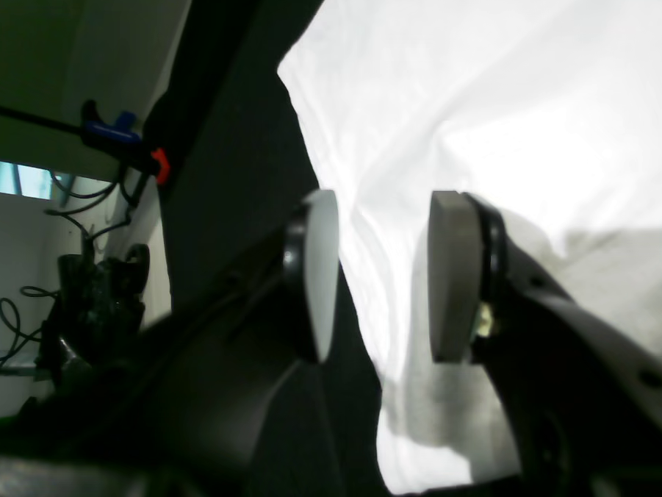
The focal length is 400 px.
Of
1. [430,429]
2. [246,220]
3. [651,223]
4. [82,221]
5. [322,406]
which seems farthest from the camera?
[82,221]

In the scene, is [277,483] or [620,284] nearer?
[620,284]

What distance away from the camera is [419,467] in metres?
0.17

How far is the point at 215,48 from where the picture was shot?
1.547 feet

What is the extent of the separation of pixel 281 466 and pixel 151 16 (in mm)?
605

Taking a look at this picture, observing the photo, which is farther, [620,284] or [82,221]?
[82,221]

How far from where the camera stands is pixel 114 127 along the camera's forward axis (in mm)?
584

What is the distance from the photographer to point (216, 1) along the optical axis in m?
0.48

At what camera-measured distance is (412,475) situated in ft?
0.57

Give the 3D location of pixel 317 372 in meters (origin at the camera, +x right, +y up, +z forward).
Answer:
(-0.007, -0.076, 0.250)

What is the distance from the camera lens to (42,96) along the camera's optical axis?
0.64 meters

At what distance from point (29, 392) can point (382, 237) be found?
1212mm

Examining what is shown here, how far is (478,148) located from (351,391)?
14.3 centimetres

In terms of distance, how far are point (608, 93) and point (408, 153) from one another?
9.3cm

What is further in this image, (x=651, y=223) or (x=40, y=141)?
(x=40, y=141)

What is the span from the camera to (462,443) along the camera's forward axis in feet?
0.51

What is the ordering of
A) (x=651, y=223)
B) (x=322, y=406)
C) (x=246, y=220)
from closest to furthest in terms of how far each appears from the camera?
(x=651, y=223), (x=322, y=406), (x=246, y=220)

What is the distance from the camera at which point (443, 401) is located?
0.542ft

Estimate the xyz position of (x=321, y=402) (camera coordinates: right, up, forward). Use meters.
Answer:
(-0.005, -0.092, 0.243)

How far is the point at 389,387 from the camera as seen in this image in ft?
0.63

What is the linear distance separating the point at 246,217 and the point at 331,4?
17.9 centimetres

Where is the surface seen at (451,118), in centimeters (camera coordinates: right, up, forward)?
(5.4, 5.8, 17.3)

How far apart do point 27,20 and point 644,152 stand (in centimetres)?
71.0
